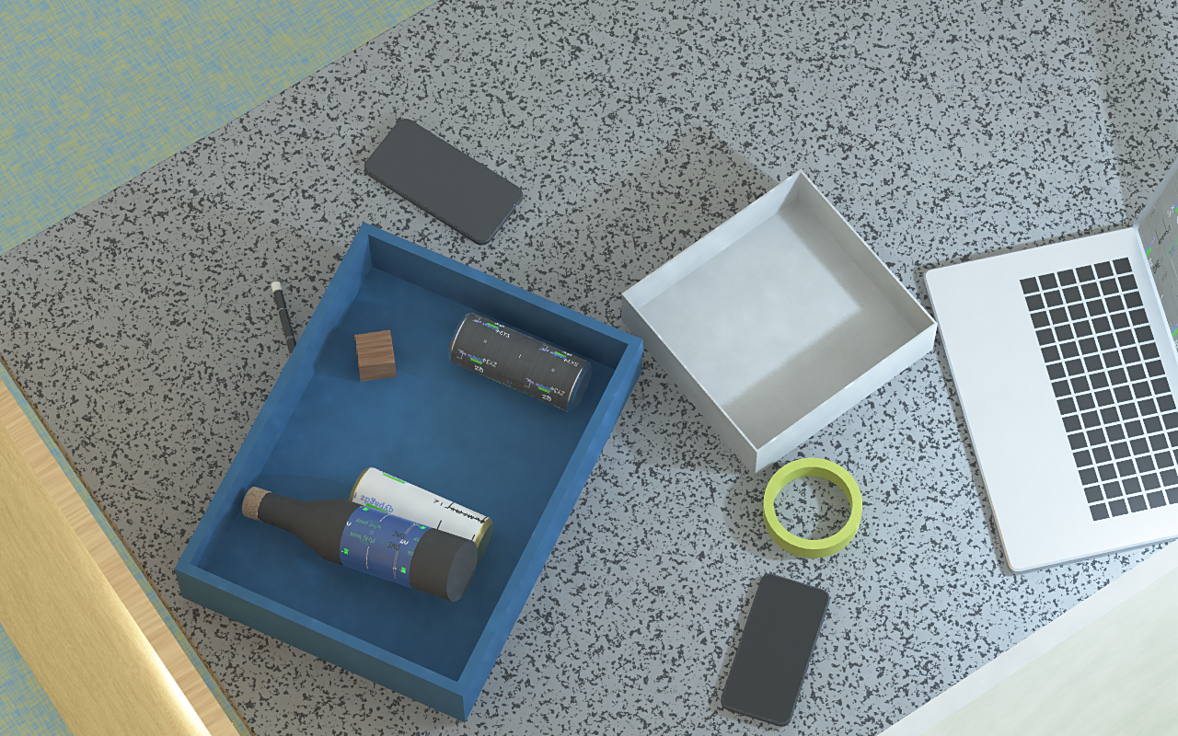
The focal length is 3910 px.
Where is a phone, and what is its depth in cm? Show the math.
Pixel: (775, 649)
Opposite edges: (752, 718), (798, 581)
Size in the image = √((798 - 752)² + (718 - 581)²) = 145 px
Real size ≈ 14.3 cm
Depth = focal length · real size / size in the image = 3910 · 14.3 / 145 = 385.6 cm
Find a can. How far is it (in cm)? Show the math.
Pixel: (519, 362)
Opposite edges: (454, 334), (585, 390)
Size in the image = √((585 - 454)² + (390 - 334)²) = 142 px
Real size ≈ 13.9 cm
Depth = focal length · real size / size in the image = 3910 · 13.9 / 142 = 382.7 cm
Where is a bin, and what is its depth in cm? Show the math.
Pixel: (778, 322)
Opposite edges: (681, 390), (874, 251)
Size in the image = √((874 - 681)² + (390 - 251)²) = 238 px
Real size ≈ 23.6 cm
Depth = focal length · real size / size in the image = 3910 · 23.6 / 238 = 387.7 cm
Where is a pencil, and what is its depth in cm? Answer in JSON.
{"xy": [283, 316], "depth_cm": 384.5}
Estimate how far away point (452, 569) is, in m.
3.633
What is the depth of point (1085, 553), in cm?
373.8
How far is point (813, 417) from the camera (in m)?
3.756
